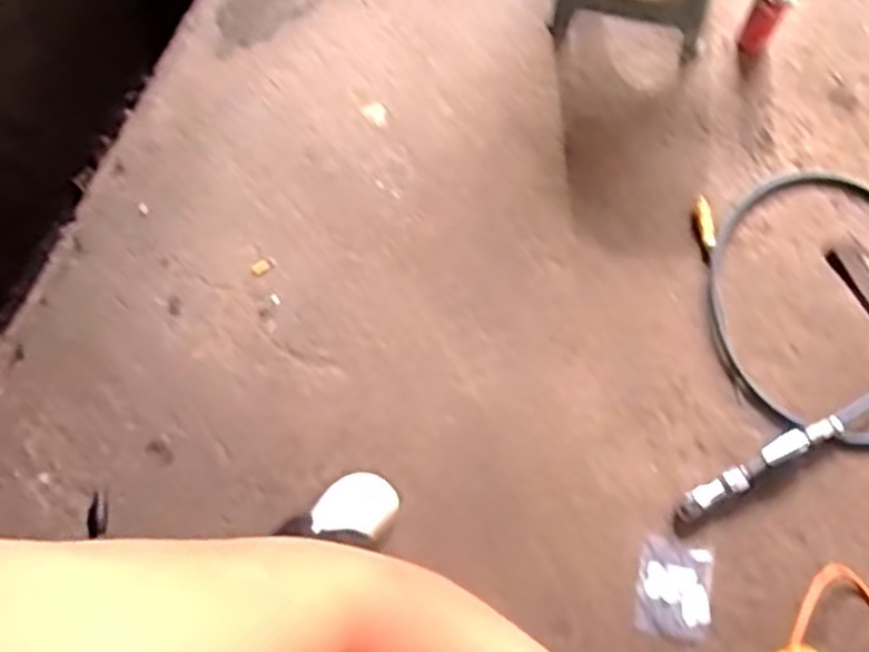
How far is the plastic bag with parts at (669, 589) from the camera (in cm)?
144.3
